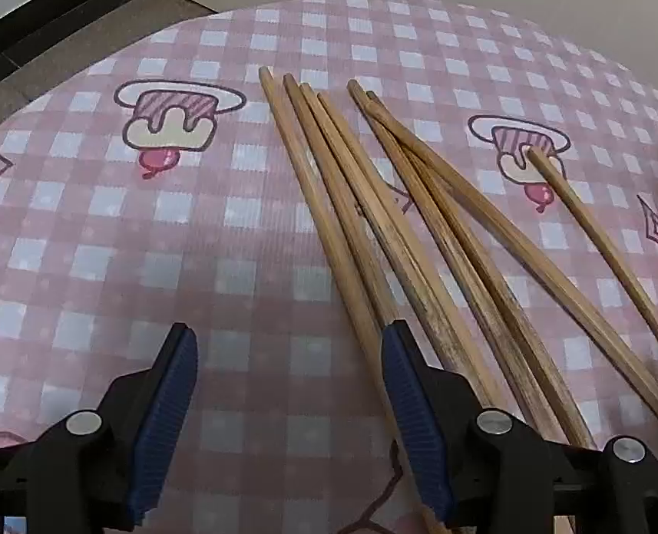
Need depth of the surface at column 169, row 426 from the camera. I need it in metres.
Approximately 0.093 m.

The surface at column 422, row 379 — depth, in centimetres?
Approximately 9.7 cm.

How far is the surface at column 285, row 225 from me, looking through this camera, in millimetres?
Approximately 157 mm.

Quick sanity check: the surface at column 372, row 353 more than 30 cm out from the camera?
No.

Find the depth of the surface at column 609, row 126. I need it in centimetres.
Approximately 21.9 cm.

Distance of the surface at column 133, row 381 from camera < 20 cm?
Yes.

